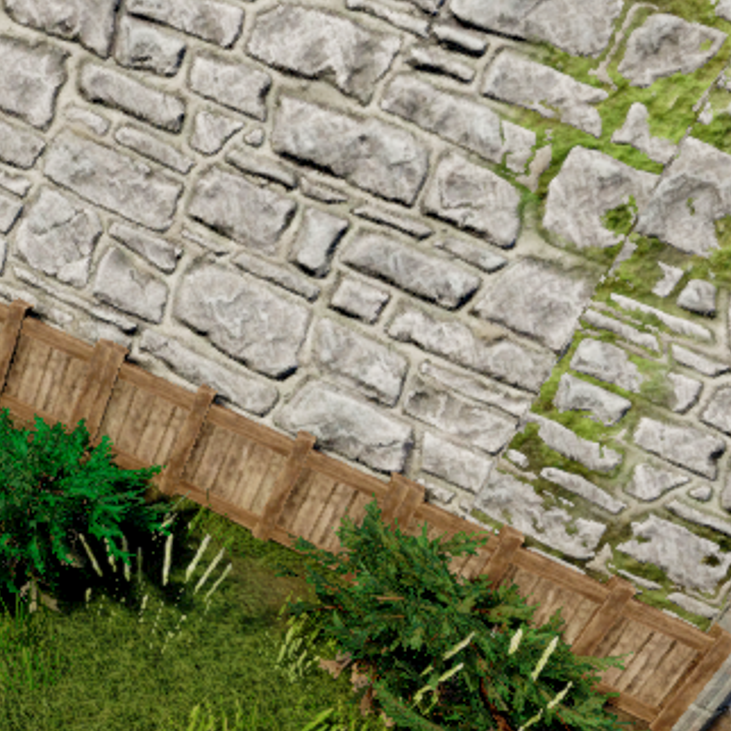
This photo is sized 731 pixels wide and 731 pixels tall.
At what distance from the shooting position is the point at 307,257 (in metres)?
6.41

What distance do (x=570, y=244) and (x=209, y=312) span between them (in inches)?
123

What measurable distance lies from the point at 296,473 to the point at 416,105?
132 inches

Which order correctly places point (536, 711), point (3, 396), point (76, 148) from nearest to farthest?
point (536, 711), point (76, 148), point (3, 396)

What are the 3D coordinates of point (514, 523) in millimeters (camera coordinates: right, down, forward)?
(1260, 1412, 6954)

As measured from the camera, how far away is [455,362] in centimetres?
660

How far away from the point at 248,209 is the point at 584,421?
11.2ft

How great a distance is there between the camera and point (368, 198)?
6.24 metres

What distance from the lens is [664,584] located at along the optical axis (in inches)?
277

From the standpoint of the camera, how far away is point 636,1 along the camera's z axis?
5.76m

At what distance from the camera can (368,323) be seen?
6.54 m

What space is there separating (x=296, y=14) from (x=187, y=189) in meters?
1.70

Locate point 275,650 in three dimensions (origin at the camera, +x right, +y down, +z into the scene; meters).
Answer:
(-0.74, 2.21, 5.68)

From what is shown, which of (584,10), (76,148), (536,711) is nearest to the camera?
(536,711)

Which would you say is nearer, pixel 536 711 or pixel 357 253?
pixel 536 711

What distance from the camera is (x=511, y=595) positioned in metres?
6.27

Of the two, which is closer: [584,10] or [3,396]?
[584,10]

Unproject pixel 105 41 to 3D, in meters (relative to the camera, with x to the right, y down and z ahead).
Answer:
(-2.28, -2.83, 5.96)

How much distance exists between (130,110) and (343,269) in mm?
2359

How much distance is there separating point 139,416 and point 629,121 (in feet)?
15.9

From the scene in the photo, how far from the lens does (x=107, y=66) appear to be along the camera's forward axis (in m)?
6.02

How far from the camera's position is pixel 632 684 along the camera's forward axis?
7.16 m

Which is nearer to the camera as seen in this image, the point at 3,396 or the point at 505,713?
the point at 505,713
